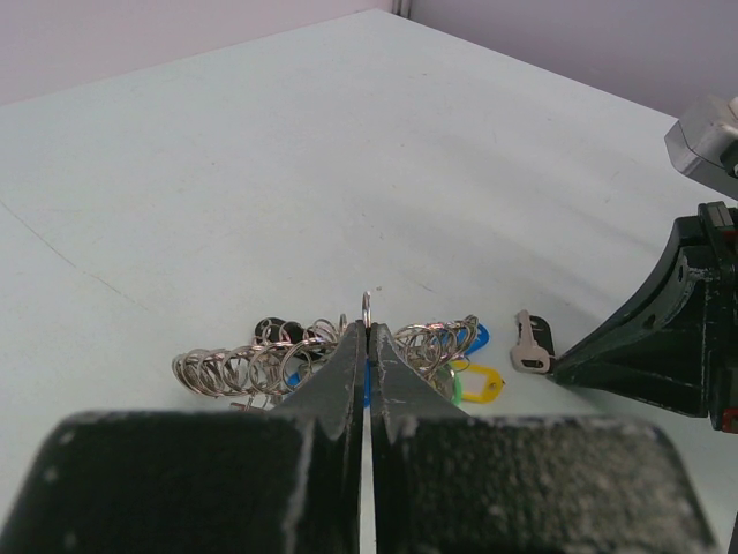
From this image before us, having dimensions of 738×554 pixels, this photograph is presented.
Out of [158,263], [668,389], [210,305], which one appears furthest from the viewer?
[158,263]

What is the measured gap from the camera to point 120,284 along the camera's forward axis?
0.317 m

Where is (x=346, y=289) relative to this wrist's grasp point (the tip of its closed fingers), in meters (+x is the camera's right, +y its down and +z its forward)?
(-0.018, -0.011, 0.187)

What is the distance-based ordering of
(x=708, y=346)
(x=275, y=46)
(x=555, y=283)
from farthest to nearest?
(x=275, y=46), (x=555, y=283), (x=708, y=346)

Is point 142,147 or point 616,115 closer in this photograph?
point 142,147

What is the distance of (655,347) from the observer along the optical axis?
0.239 meters

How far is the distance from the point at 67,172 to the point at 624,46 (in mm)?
746

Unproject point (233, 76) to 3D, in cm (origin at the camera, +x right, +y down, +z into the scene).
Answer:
(-17.6, -25.6, 56.3)

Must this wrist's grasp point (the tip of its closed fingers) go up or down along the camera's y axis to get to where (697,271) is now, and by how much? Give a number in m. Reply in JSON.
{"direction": "up", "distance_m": 0.022}

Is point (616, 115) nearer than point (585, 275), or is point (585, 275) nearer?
point (585, 275)

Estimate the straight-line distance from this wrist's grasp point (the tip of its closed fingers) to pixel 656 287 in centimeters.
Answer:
17.8

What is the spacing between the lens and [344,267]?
0.352m

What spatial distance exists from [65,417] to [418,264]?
0.252 metres

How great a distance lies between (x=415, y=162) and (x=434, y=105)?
140 millimetres

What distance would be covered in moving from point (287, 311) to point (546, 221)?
0.837 feet

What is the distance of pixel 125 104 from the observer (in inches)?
19.39

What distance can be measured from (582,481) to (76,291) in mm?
354

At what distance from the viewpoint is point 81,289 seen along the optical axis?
0.311m

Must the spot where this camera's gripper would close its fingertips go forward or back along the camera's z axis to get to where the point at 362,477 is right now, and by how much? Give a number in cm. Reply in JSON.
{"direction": "back", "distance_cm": 7.1}

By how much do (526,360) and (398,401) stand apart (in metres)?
0.239

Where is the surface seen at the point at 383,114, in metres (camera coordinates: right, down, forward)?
(0.012, -0.196, 0.532)

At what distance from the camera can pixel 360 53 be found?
65.6 cm

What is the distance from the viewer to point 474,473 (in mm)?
31

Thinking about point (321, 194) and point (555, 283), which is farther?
point (321, 194)

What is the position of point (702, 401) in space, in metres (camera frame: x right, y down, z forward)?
(0.177, 0.065, 0.239)

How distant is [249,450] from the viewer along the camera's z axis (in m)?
0.032

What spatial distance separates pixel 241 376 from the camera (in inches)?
10.36
